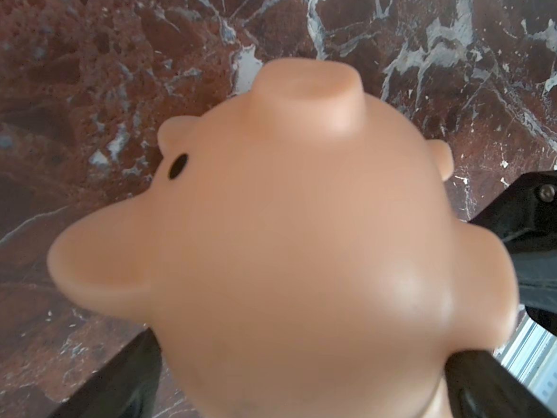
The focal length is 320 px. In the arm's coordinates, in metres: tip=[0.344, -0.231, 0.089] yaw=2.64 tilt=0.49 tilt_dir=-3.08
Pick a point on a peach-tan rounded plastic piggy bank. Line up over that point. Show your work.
Peach-tan rounded plastic piggy bank: pixel (291, 226)
Where the gripper would land: (301, 345)
Error right in the image: about -0.010 m
Error up in the image: about 0.043 m
Image right, in the arm's axes = (cos(yaw), sin(yaw)) = (cos(2.64), sin(2.64)) = (-0.877, 0.481)
Image up, in the arm's axes = (-sin(yaw), cos(yaw)) = (-0.481, -0.877)
Move = error right * image right + error up * image up = -0.010 * (-0.877, 0.481) + 0.043 * (-0.481, -0.877) = (-0.012, -0.043) m
New position = tip + move = (0.344, -0.231) + (-0.012, -0.043) = (0.332, -0.274) m
Distance to move = sqrt((-0.012)^2 + (-0.043)^2) = 0.045 m
Lined up already (within 0.02 m)? 0.045 >= 0.02, so no
